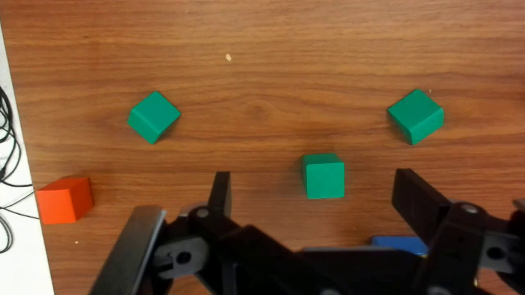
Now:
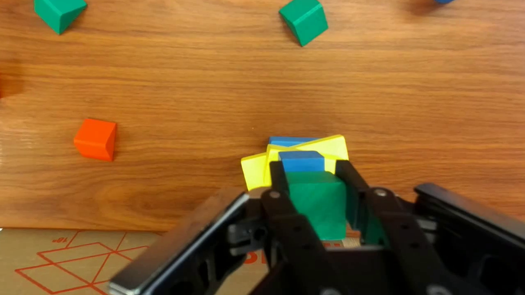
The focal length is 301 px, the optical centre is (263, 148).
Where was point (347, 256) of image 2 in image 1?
on the gripper
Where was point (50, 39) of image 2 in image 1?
[143, 148]
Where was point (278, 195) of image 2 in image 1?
on the gripper
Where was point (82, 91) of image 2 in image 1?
[176, 198]
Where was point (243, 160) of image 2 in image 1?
hidden
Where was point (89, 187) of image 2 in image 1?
[183, 286]
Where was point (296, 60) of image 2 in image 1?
[404, 159]
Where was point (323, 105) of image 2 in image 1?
hidden
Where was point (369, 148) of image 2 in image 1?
hidden
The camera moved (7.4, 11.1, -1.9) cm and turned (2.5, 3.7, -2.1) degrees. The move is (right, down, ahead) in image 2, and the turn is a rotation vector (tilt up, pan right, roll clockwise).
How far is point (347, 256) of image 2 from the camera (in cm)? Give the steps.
In image 1: it moves with the camera, so can't triangulate
Depth by eye ≈ 9.2 cm
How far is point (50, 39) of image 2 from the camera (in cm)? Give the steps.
In image 1: (143, 148)
Lens distortion: small
Without the rotation = (143, 148) rotated by (-2.5, -3.7, 2.1) degrees = (120, 156)
Parallax in y = 156 - 39 = 117 px
Pixels from centre = 156 - 148 = 8 px
Depth = (focal length · move down - pixels from centre · move ahead) / parallax = (301 · 11.1 - 8 · (-1.9)) / 117 = (3341.1 - (-15.2)) / 117 = 3356.3 / 117 = 28.7 cm
